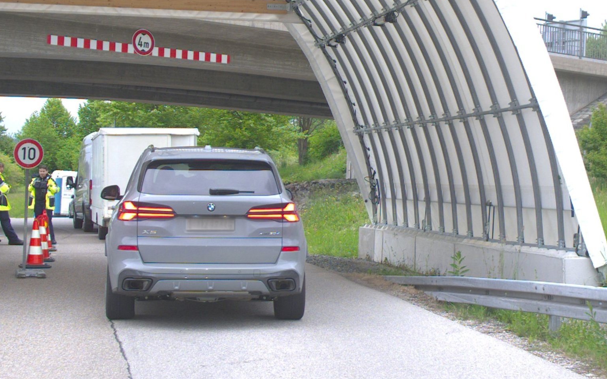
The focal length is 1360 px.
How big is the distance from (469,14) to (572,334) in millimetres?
6232

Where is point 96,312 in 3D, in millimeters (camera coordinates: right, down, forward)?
(-2195, 1300, 14417)

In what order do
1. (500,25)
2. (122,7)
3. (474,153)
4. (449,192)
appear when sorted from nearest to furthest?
1. (500,25)
2. (474,153)
3. (449,192)
4. (122,7)

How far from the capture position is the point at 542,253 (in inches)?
669

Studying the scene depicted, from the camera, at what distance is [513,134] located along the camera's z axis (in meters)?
18.2

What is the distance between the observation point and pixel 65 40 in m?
36.6

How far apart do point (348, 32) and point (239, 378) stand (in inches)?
579

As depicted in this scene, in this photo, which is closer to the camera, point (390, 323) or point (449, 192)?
point (390, 323)

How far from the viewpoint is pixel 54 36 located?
36.4 m

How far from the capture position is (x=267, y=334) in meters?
12.7

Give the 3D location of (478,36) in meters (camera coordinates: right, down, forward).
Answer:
(2.32, -2.02, 17.93)

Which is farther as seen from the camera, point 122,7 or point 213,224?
point 122,7

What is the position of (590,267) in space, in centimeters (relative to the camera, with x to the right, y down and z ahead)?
(336, 91, 1584)

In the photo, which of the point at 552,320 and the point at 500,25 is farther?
the point at 500,25

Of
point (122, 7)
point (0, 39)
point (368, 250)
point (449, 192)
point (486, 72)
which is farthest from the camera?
point (0, 39)

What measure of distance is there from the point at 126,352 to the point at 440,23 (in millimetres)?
9421

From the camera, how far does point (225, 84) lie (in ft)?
151

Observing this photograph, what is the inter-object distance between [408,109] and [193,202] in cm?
1069

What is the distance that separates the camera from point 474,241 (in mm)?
19943

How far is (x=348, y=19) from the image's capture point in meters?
23.3

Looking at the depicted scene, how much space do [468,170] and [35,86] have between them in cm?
2947

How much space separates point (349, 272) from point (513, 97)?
5.19 m

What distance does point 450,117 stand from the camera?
20.7 metres
